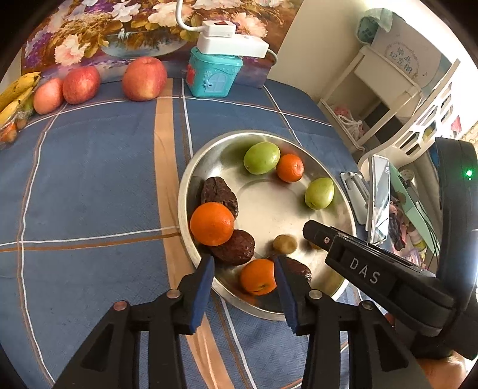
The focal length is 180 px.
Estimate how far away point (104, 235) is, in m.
0.141
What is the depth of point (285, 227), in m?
0.223
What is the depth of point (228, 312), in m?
0.156
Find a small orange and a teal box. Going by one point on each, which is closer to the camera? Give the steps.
Small orange: at (211, 223), depth ≈ 13.8 cm
Teal box: at (211, 74), depth ≈ 23.6 cm
Depths: 13.8 < 23.6
Closer to the camera: small orange
